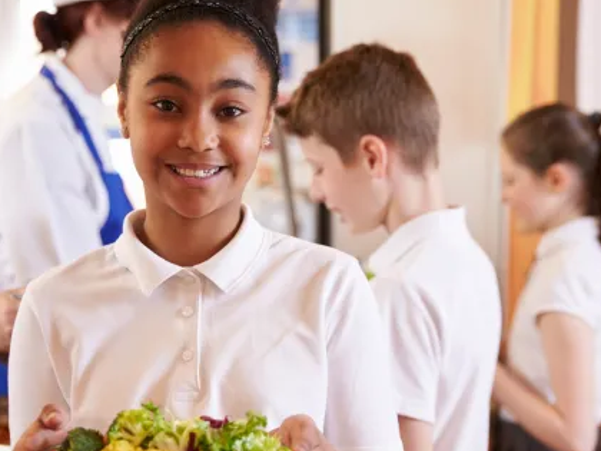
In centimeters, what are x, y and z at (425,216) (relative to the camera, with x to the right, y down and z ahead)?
(17, -1, 149)

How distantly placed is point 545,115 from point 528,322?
0.49 meters

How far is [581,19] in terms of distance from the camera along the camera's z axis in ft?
12.0

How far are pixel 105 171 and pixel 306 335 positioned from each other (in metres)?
1.12

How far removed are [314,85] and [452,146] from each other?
185cm

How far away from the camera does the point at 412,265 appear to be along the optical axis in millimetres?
1430

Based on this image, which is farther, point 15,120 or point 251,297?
point 15,120

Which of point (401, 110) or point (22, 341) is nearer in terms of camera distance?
point (22, 341)

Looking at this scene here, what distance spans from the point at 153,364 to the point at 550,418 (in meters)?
1.26

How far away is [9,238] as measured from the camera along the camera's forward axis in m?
1.96

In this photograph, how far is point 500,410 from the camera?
2.56 m

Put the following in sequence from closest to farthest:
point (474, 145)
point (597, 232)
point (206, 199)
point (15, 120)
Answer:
point (206, 199) < point (15, 120) < point (597, 232) < point (474, 145)

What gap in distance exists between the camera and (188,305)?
1.03 metres

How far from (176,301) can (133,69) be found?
22 centimetres

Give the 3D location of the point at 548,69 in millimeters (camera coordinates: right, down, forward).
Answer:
(771, -484, 3382)

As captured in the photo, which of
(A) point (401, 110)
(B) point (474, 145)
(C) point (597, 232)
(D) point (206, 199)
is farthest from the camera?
(B) point (474, 145)

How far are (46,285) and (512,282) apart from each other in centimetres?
245

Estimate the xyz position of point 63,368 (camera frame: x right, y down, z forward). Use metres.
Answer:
(-0.22, 0.14, 1.03)

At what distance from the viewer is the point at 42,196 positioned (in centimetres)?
194

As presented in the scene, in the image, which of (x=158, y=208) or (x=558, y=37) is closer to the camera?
(x=158, y=208)

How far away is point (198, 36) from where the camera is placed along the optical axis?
39.0 inches

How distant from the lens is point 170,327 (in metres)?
1.02

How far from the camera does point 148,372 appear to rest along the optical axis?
3.30ft
